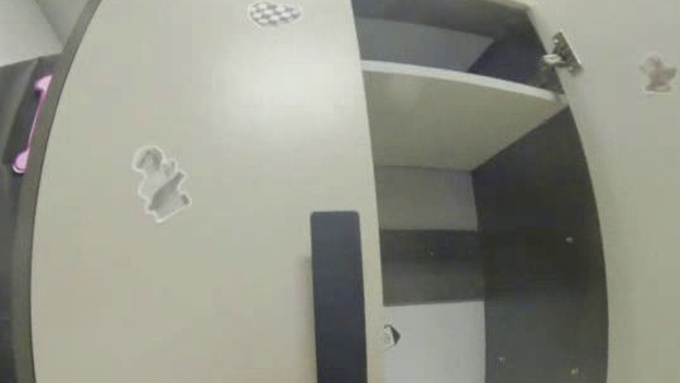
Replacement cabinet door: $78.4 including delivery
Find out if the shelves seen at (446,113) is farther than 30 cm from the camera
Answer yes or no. Yes.
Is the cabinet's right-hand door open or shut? Open
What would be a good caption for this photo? A sticker-decorated cabinet stands with one side open, showing a pale shelf inside.
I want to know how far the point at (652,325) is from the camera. 24.7 cm.
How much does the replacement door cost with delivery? The replacement cabinet door costs $78.4 including delivery.
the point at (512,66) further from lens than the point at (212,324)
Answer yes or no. Yes.
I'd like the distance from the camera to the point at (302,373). 24.5 cm.
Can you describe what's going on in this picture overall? A pale cabinet with a dark interior fills the view, with its left door closed or nearly so and its right side open. A few stickers decorate the doors, including a checkered one and a grey one resembling a statue. A bright pink object is partly visible at the left edge.
